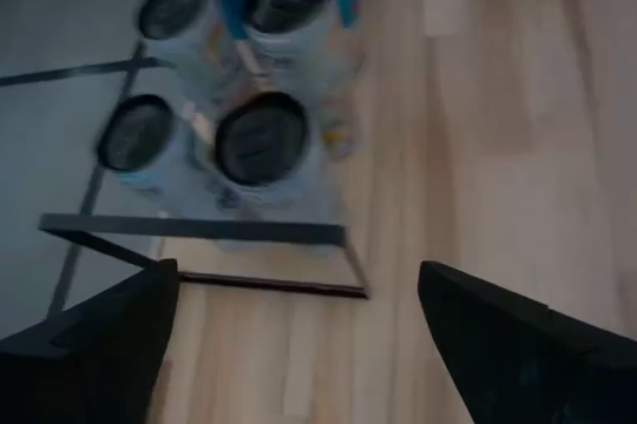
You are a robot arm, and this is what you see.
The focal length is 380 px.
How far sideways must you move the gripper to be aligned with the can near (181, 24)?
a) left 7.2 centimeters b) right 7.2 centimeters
a) left 7.2 centimeters
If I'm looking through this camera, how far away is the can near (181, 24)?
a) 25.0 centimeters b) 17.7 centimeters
a) 25.0 centimeters
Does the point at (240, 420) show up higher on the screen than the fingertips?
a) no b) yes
a) no
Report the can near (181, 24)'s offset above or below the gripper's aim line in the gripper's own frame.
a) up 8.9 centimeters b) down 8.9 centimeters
a) up 8.9 centimeters
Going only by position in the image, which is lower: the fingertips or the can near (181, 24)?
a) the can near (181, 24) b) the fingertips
b) the fingertips
